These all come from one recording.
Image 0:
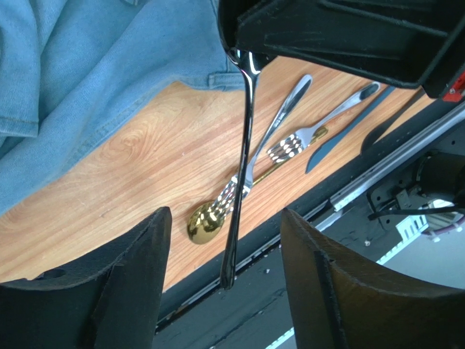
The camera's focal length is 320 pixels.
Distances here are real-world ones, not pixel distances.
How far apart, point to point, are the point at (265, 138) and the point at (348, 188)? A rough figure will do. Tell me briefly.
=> Somewhere around 0.14 metres.
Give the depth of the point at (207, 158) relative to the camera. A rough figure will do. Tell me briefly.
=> It's roughly 0.35 metres from the lens.
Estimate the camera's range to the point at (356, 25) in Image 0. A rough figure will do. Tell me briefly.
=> It's about 0.13 metres away.
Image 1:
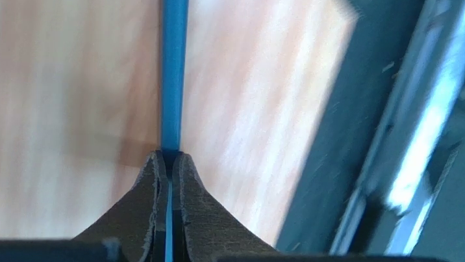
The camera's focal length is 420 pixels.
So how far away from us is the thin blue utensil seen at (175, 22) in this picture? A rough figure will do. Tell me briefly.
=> I'd say 0.13 metres.
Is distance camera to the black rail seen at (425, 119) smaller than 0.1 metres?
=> No
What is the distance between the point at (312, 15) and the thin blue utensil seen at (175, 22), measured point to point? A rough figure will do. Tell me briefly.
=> 0.05 metres
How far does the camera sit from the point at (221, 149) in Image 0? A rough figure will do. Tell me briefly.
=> Around 0.35 metres.
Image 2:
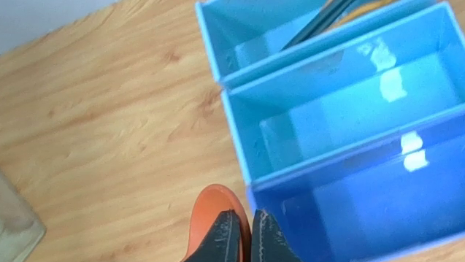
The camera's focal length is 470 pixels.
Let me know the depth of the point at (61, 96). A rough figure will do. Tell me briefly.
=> 0.51 metres from the camera.
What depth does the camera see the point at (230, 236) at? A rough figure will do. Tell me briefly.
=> 0.12 metres, roughly.
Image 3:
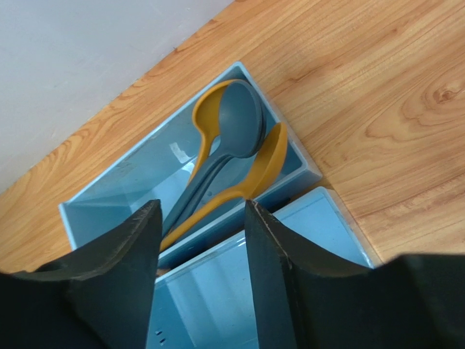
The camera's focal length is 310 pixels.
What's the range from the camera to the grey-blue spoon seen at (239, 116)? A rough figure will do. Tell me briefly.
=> About 0.18 metres from the camera.
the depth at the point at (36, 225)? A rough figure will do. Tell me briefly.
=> 0.34 metres from the camera.
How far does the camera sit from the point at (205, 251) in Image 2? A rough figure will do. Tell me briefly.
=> Roughly 0.11 metres from the viewpoint.
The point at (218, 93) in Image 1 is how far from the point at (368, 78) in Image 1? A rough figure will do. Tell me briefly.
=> Straight line: 0.06 metres.
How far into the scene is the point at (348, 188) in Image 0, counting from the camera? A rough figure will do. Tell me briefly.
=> That's 0.42 metres.
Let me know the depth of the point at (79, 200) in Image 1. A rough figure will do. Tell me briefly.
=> Looks like 0.15 metres.
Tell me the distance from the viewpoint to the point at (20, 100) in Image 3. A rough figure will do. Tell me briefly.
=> I'd say 0.24 metres.
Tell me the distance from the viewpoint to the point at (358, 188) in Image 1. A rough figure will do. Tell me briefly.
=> About 0.19 metres from the camera.
